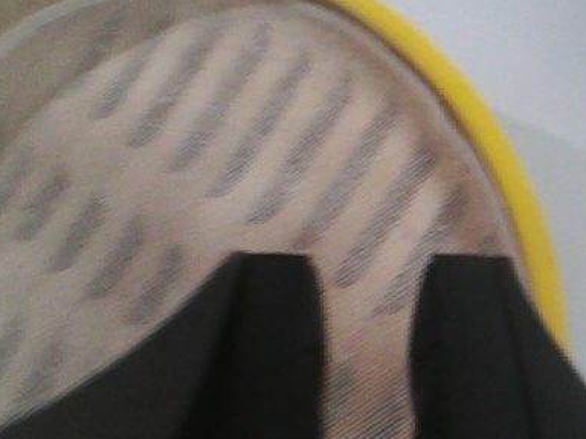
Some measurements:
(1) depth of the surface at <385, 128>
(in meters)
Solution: 0.215 meters
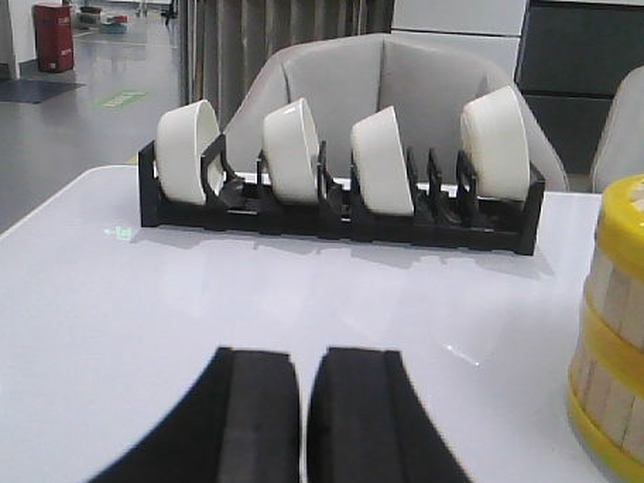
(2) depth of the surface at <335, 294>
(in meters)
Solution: 0.594 meters
